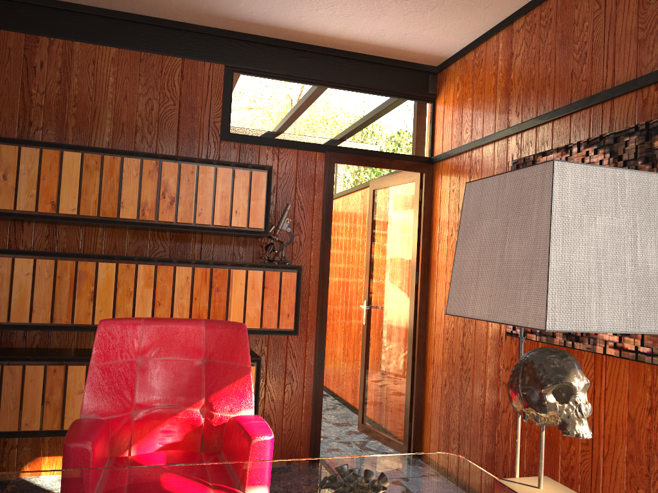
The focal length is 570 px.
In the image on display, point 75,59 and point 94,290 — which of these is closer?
point 94,290

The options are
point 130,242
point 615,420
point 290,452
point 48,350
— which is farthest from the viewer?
point 290,452

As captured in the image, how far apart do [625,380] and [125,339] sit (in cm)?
189

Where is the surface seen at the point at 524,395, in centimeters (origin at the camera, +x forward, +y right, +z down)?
(106, 36, 28)

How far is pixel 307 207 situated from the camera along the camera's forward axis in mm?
3510

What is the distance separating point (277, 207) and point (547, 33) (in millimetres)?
1728

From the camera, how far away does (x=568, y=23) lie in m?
2.59

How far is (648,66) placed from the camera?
2146 mm

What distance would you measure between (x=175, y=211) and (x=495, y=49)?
195cm

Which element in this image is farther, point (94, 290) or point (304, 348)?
point (304, 348)

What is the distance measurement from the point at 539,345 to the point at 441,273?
101 cm

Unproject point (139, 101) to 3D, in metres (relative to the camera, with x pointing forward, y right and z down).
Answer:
(3.24, -1.08, -0.83)

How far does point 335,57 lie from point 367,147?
600 mm

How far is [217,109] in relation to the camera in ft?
11.0

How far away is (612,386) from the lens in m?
2.21

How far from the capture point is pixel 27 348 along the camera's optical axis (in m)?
2.99

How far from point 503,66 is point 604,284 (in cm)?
243

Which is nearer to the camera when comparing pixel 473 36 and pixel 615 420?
pixel 615 420

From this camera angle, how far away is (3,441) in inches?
117

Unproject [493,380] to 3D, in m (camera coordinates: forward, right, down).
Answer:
(2.96, 0.86, 0.70)

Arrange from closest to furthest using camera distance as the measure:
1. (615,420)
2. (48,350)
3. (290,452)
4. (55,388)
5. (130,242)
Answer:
(615,420), (55,388), (48,350), (130,242), (290,452)

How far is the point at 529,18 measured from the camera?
2873 millimetres

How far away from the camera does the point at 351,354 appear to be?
5.04 meters
